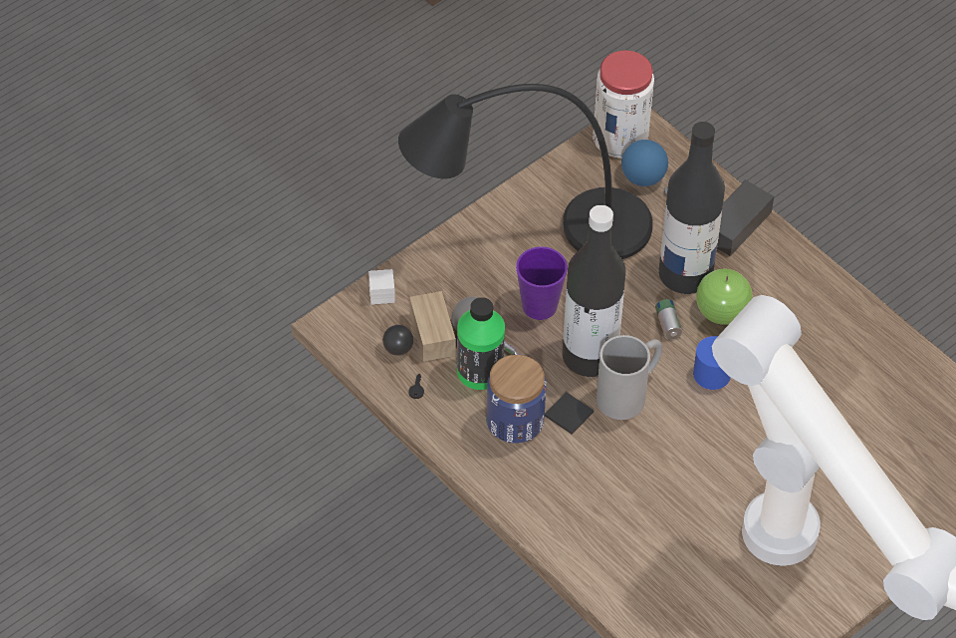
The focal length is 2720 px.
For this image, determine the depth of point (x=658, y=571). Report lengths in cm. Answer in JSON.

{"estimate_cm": 349}

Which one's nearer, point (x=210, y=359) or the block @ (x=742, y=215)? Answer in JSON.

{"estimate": "block @ (x=742, y=215)"}

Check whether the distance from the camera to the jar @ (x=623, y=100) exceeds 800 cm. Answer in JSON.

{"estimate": false}

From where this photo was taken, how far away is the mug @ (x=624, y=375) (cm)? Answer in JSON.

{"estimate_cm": 355}

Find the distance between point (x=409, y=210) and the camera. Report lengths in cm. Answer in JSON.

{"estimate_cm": 504}

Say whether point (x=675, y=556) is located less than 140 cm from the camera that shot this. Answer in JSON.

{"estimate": false}

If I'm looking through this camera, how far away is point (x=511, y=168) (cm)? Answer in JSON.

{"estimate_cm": 510}

